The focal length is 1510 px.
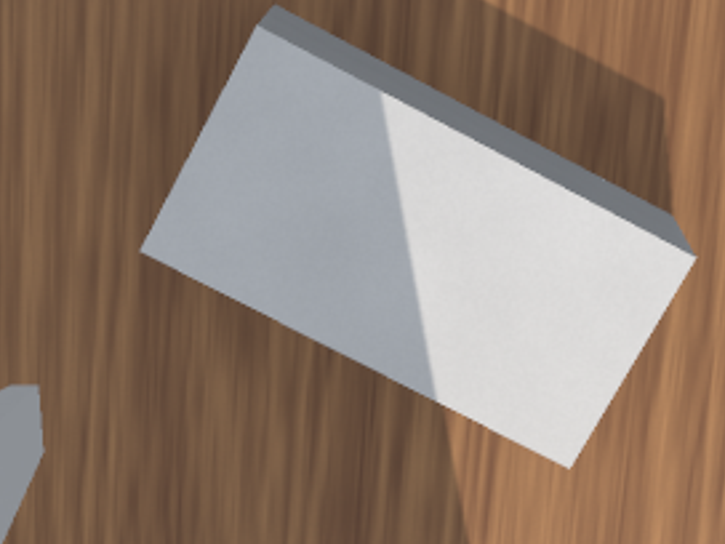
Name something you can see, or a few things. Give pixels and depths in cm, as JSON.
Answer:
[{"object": "block", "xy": [419, 238], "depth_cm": 24.0}]

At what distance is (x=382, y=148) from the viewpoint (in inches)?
9.30

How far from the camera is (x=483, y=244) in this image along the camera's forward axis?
9.45 inches

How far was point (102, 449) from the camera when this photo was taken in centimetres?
28.2

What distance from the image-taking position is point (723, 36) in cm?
25.3

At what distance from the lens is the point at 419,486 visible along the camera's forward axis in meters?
0.281

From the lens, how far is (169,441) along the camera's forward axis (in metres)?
0.281

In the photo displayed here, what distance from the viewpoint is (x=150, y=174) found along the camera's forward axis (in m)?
0.266
